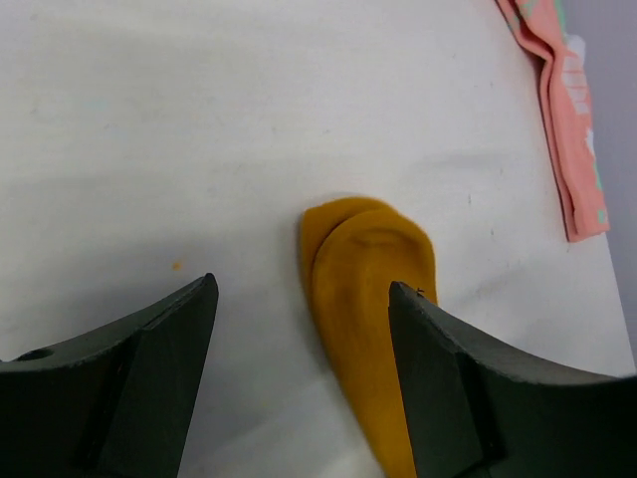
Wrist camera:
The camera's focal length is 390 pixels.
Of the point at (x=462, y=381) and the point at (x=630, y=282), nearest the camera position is the point at (x=462, y=381).
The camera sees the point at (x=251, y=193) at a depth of seventeen centimetres.
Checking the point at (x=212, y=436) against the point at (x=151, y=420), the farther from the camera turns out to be the point at (x=212, y=436).
